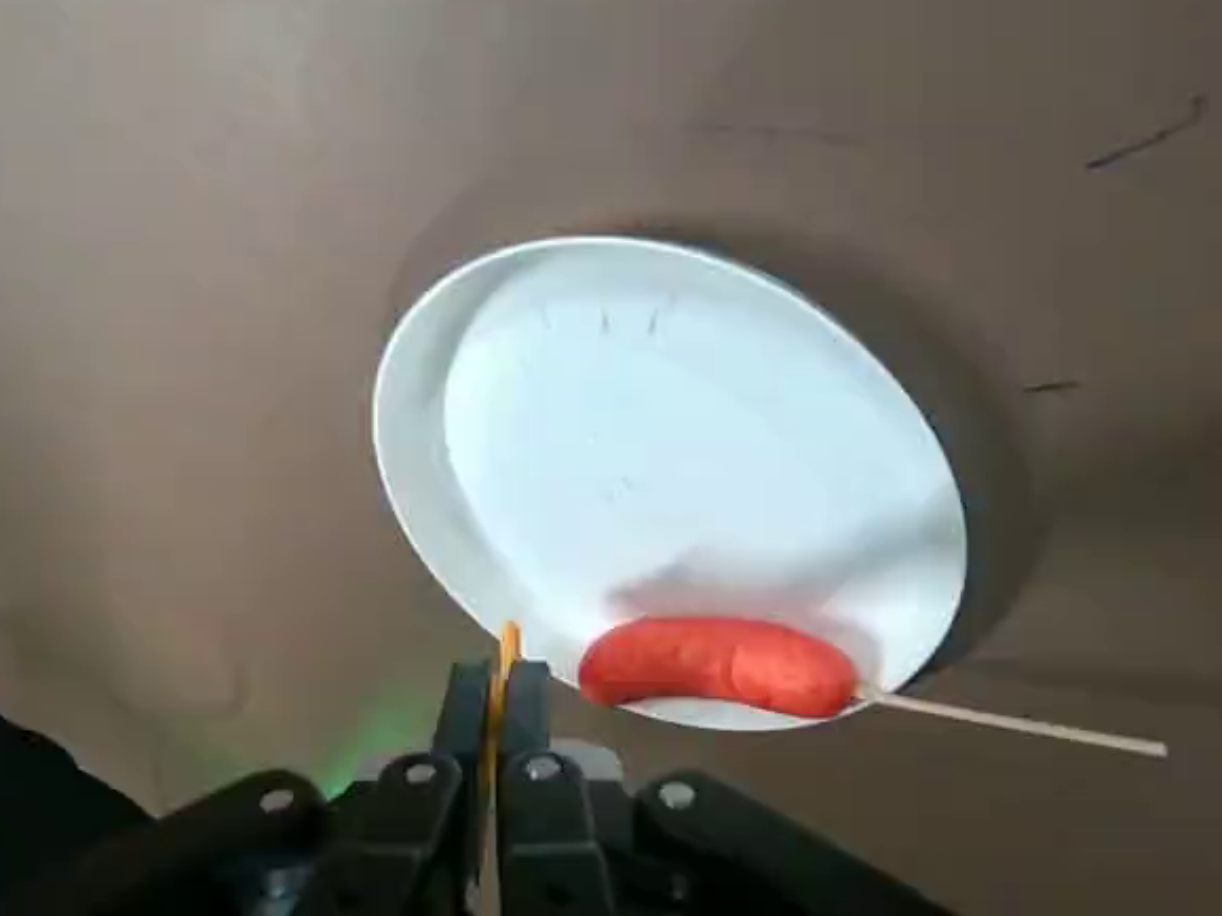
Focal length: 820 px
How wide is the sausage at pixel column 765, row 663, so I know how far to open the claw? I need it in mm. The sausage at pixel column 765, row 663 is approximately 25 mm in width.
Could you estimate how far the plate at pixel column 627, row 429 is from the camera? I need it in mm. The depth of the plate at pixel column 627, row 429 is 252 mm.
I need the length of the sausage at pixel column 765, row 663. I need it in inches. The longest visible dimension of the sausage at pixel column 765, row 663 is 3.6 in.
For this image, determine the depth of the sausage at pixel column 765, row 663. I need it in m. The distance between the lens and the sausage at pixel column 765, row 663 is 0.251 m.
